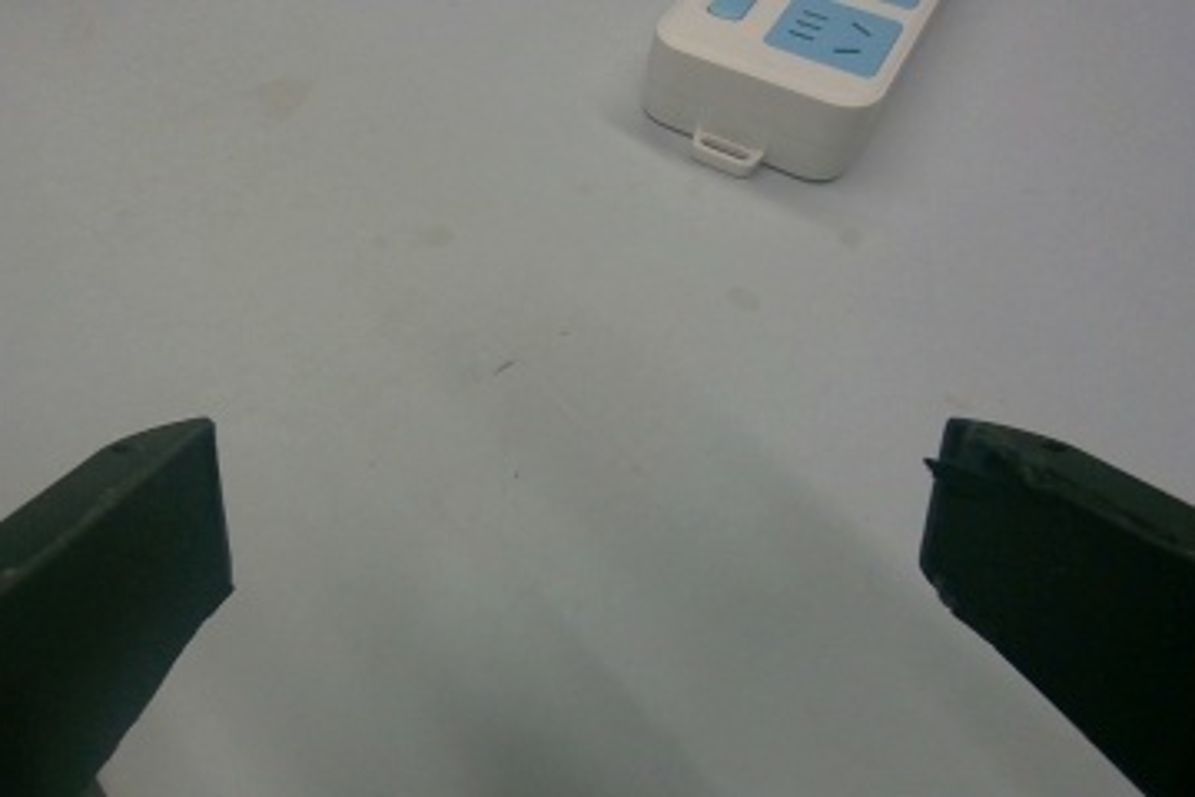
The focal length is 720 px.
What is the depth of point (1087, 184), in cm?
22.6
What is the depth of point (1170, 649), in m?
0.064
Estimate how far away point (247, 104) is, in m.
0.246
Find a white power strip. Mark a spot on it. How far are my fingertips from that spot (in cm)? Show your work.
Where the fingertips would meet: at (567, 439), depth ≈ 11.2 cm
White power strip: at (771, 71), depth ≈ 20.9 cm
Ahead = object depth - fingertip depth = 20.9 - 11.2 = 9.7 cm
Right of the fingertips ≈ 6.7 cm
Down from the fingertips ≈ -10.1 cm
Straight-line distance = √(ahead² + right² + down²) = √(9.7² + 6.7² + (-10.1)²) = 15.5 cm
